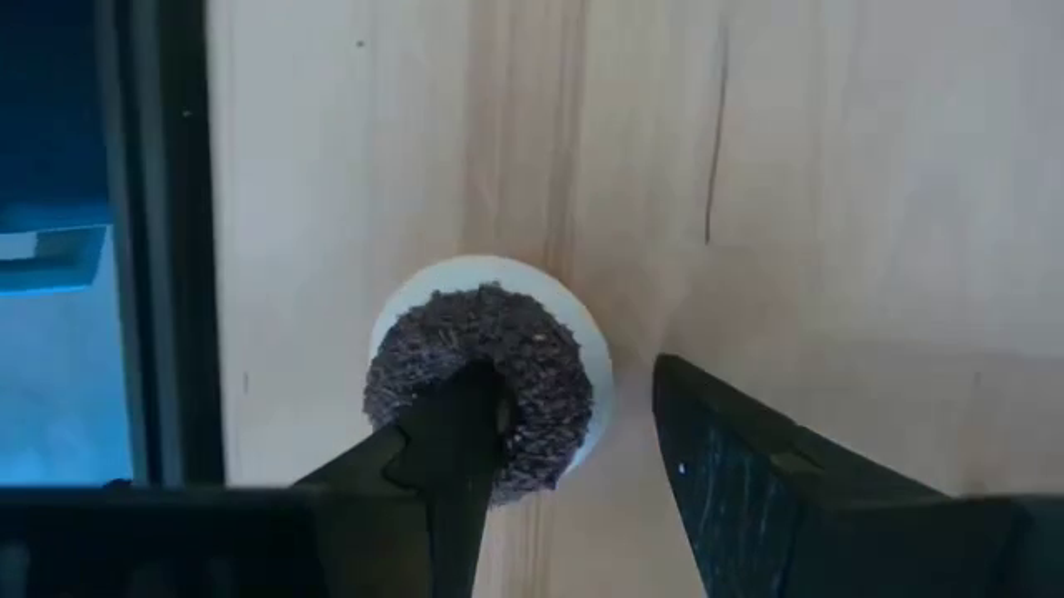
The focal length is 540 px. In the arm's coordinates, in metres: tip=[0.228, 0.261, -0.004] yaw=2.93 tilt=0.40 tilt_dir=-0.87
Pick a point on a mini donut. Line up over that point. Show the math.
Mini donut: pixel (551, 374)
Spot straight below the gripper: (588, 390)
Gap right in the picture ≈ -0.005 m
Gap up in the picture ≈ 0.005 m
Picture right, in the arm's axes = (cos(yaw), sin(yaw)) = (cos(2.93), sin(2.93)) = (-0.978, 0.210)
Picture up, in the arm's axes = (-sin(yaw), cos(yaw)) = (-0.210, -0.978)
Move = gap right · picture right + gap up · picture up = -0.005 · (-0.978, 0.210) + 0.005 · (-0.210, -0.978) = (0.004, -0.006) m
Goal = tip + move = (0.228, 0.261) + (0.004, -0.006) = (0.232, 0.255) m
Distance to move = √(0.004² + (-0.006)²) = 0.007 m
Lined up before moving (within 0.02 m)? 0.007 < 0.02, so yes
